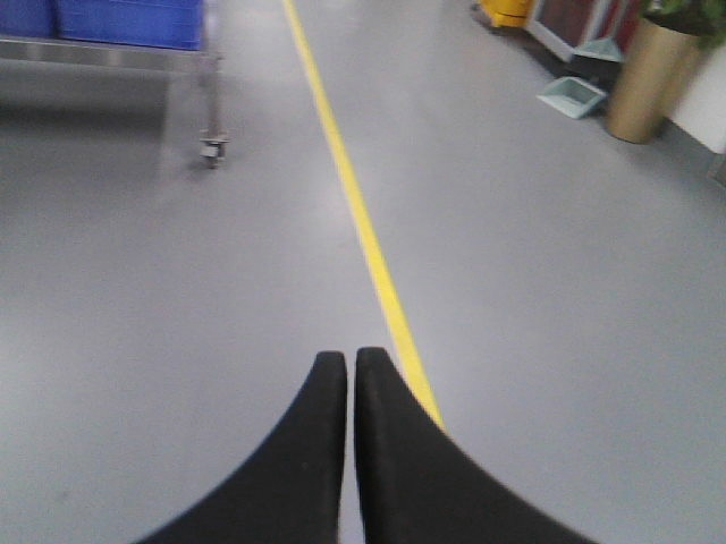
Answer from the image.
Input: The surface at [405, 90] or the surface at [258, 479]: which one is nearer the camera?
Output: the surface at [258, 479]
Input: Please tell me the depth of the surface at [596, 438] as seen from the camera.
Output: approximately 136 cm
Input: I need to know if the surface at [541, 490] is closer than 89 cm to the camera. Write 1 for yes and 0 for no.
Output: 0
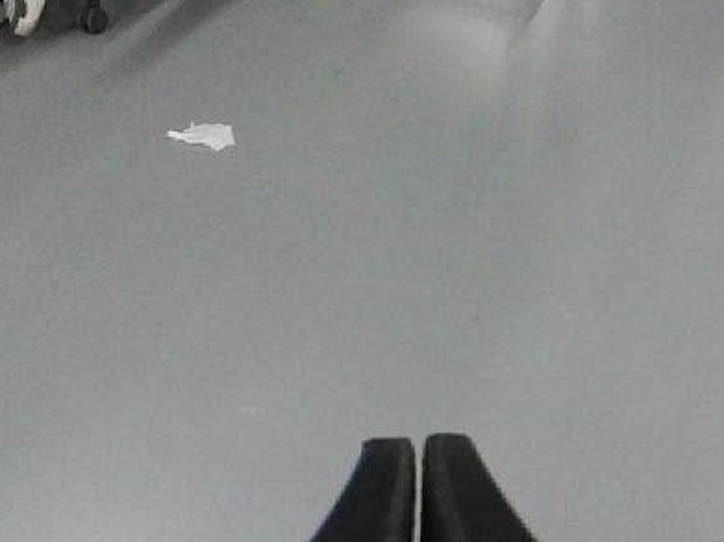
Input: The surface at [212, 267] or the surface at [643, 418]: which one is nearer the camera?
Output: the surface at [643, 418]
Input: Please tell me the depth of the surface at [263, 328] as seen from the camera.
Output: approximately 144 cm
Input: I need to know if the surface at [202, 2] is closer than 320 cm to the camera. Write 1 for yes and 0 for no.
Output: 1
